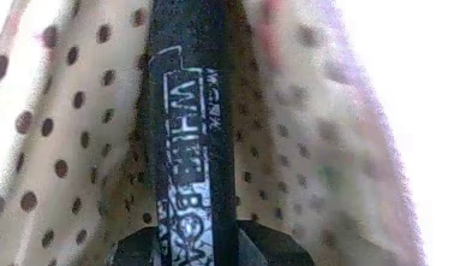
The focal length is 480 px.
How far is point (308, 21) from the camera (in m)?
0.087
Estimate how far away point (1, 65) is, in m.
0.074
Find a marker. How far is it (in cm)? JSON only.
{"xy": [187, 189], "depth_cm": 9.0}
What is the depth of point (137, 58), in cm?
10.4
